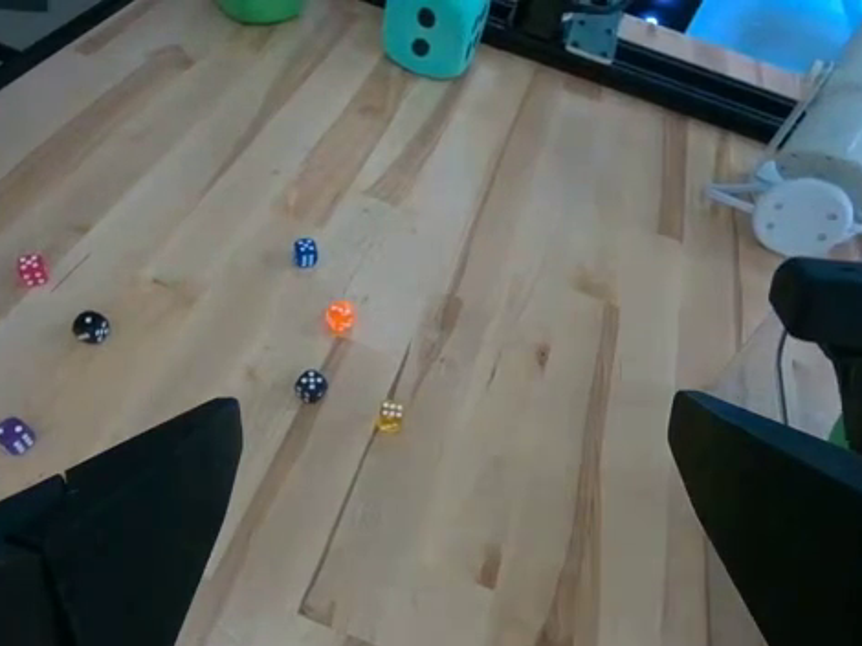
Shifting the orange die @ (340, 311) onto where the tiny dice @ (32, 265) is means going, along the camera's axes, 7.0 inches to the left, 1.0 inches up and 0.9 inches back.
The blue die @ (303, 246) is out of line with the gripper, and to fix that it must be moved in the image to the right.
